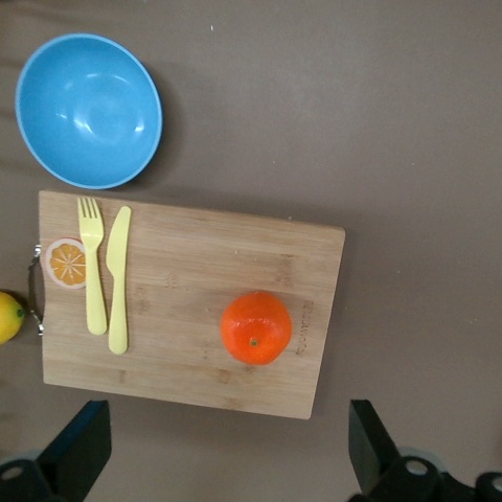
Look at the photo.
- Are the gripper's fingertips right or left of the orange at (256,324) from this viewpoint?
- Left.
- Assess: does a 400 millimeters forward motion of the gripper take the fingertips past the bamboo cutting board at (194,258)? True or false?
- True.
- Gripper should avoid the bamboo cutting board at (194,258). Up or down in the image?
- Down.
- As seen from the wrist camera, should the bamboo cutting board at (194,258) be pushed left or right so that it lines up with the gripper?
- Right.
